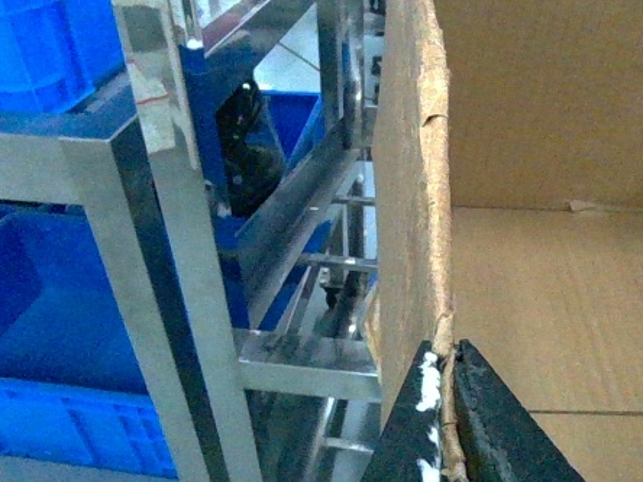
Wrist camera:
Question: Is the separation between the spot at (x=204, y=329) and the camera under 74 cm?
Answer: Yes

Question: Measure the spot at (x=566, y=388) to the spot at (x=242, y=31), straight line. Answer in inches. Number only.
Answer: 19.6

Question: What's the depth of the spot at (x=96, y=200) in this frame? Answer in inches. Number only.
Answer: 17.9

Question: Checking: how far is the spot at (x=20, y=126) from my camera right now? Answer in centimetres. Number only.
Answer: 44.9

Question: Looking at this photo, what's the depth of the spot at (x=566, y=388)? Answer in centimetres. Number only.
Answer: 29.0

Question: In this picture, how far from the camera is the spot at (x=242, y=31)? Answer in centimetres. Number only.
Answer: 63.0

